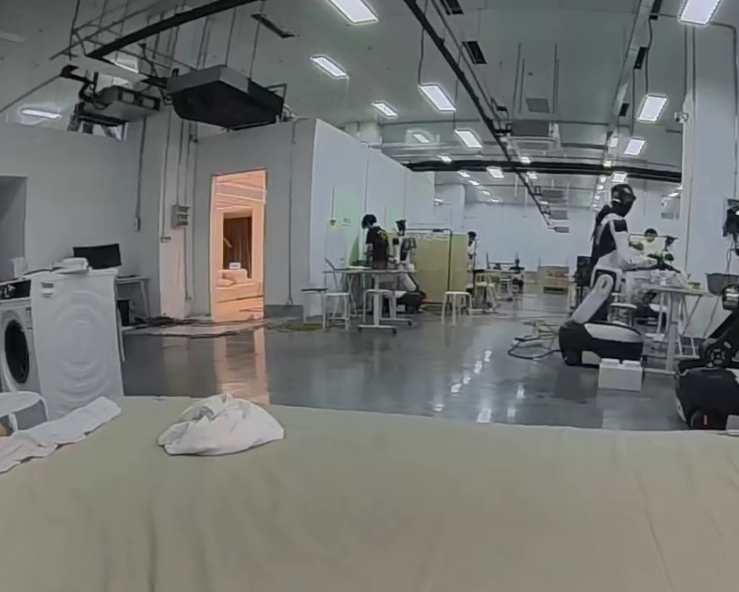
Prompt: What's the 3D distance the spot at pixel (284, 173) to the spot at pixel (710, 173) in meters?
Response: Roughly 5.68 meters

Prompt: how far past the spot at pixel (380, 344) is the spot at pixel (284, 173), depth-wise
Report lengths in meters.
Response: Roughly 2.27 meters

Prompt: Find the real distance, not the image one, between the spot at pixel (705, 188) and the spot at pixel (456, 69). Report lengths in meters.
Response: Roughly 3.65 meters

